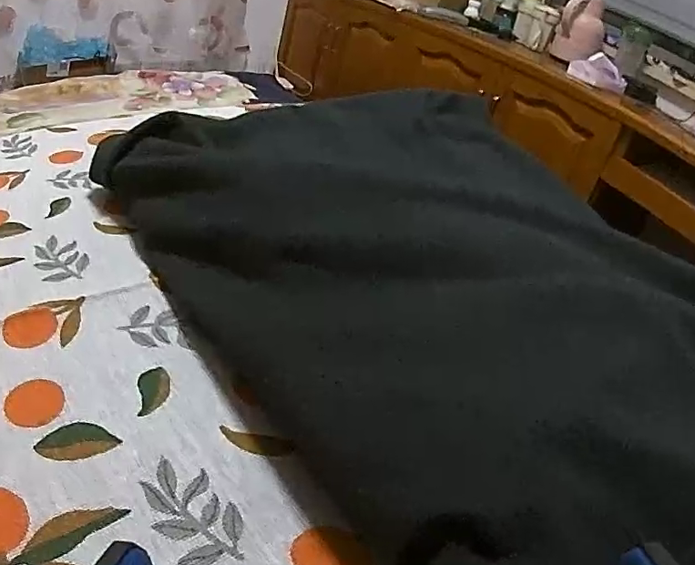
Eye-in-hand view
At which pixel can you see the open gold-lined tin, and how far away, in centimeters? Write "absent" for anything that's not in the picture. absent
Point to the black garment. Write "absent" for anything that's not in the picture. [444, 328]
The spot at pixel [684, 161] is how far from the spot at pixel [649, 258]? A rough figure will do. About 113 cm
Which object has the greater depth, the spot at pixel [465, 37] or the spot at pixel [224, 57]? The spot at pixel [224, 57]
